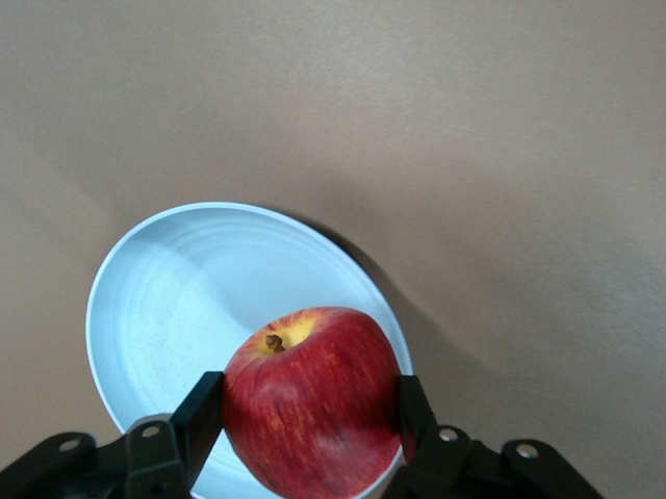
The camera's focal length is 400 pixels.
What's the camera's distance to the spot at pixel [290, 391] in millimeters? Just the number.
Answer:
125
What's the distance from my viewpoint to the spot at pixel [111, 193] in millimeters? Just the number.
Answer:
247
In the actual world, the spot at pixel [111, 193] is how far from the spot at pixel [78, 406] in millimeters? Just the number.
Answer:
172
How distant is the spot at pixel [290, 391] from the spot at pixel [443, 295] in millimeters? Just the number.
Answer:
115
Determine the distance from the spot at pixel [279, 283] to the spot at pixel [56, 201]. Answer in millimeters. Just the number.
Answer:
159
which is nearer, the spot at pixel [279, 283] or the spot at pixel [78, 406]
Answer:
spot at pixel [279, 283]
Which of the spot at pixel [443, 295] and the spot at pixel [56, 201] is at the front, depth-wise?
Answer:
spot at pixel [443, 295]
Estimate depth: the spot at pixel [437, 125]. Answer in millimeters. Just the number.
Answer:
193
